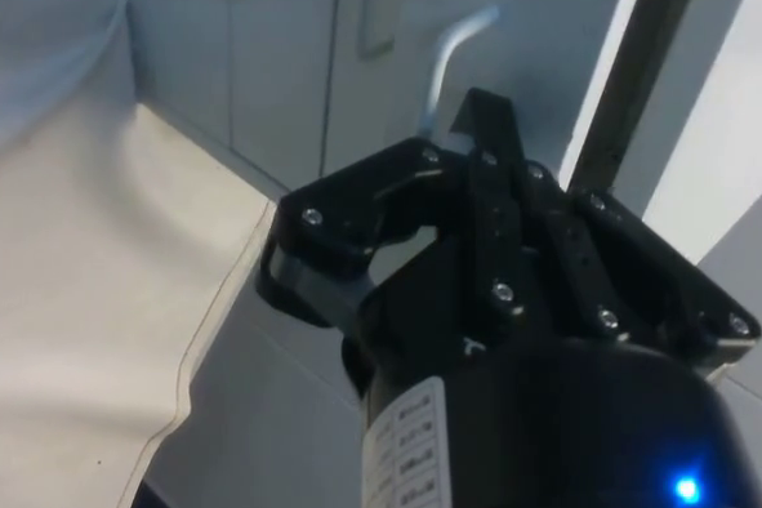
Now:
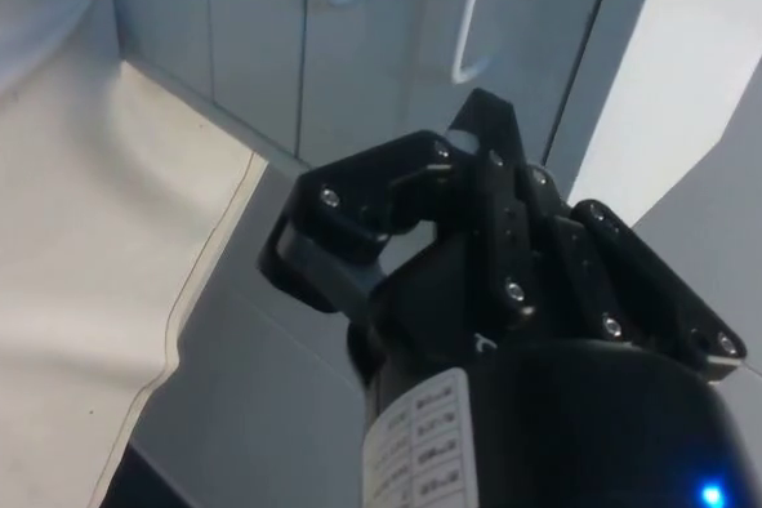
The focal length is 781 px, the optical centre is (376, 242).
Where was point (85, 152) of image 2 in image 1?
[98, 198]
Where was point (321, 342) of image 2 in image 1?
[336, 383]
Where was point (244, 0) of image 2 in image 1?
[266, 46]
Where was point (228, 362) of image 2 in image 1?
[241, 402]
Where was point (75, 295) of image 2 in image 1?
[84, 344]
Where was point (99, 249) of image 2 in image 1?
[110, 296]
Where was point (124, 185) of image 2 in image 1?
[137, 230]
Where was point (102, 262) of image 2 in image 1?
[113, 309]
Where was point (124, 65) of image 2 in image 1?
[140, 108]
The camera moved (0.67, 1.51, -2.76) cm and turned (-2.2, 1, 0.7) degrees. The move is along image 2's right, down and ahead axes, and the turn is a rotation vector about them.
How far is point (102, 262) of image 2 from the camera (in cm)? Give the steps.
Match in image 1: (113, 309)
Lens distortion: small
Without the rotation = (113, 309) rotated by (2.2, -1, -0.7) degrees = (99, 282)
Shift in y = 282 - 262 = 20 px
Pixels from centre = 282 - 242 = 40 px
Depth = (focal length * move down - pixels from centre * move ahead) / shift = (781 * 1.51 - 40 * (-2.76)) / 20 = (1179.31 - (-110.4)) / 20 = 1289.71 / 20 = 64.5 cm
